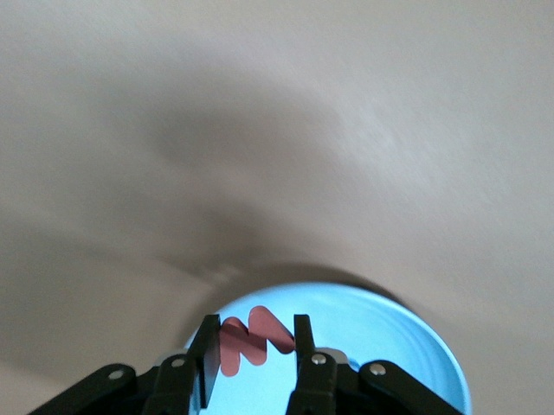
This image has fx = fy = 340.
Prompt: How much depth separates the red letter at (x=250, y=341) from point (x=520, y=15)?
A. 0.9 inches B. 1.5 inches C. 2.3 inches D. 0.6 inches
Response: B. 1.5 inches

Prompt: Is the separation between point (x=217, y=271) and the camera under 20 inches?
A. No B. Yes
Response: B. Yes

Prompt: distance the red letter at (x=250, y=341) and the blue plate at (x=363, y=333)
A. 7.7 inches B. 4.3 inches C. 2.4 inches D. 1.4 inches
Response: B. 4.3 inches

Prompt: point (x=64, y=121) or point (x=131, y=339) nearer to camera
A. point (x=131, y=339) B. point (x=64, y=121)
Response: B. point (x=64, y=121)

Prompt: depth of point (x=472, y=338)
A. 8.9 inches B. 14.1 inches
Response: A. 8.9 inches

